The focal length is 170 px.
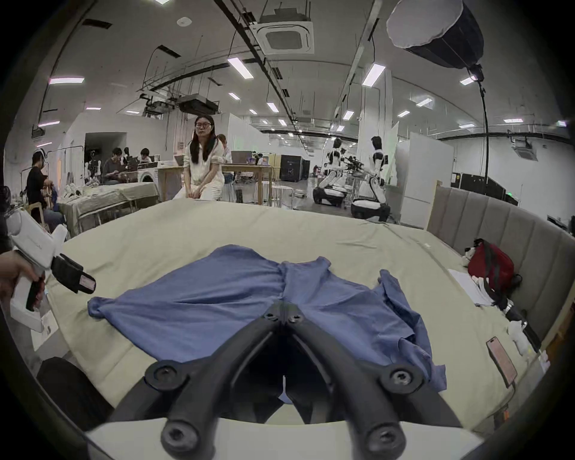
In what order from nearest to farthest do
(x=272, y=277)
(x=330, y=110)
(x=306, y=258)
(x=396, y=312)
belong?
(x=396, y=312) < (x=272, y=277) < (x=306, y=258) < (x=330, y=110)

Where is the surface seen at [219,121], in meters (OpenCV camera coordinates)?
(-2.808, -4.508, 5.765)

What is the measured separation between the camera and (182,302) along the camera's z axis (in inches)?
11.11

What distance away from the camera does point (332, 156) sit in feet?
11.129

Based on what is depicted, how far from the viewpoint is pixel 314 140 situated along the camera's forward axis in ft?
23.893

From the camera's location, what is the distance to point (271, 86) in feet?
17.318

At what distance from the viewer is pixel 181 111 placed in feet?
17.492

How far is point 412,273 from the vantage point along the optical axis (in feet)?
1.521

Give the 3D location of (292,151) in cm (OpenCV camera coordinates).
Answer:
(23.2, -374.8, 759.8)

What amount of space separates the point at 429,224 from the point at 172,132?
8.573 meters

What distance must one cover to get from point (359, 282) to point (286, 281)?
0.675 feet

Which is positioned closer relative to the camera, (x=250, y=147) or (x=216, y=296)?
(x=216, y=296)

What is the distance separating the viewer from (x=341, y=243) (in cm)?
66.7

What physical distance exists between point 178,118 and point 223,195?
20.354 feet

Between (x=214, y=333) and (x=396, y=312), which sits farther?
(x=396, y=312)

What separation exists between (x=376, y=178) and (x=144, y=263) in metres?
3.193

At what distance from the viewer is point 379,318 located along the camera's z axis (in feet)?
0.909

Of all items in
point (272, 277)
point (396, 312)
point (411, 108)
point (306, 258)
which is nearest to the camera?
point (396, 312)

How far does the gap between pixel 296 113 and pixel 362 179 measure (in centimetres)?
625.6

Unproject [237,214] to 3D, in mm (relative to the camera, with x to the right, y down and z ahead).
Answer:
(-275, -86, 915)

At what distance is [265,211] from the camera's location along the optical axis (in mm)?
1025

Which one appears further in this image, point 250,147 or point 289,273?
point 250,147

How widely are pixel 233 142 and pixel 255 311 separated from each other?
24.252 ft
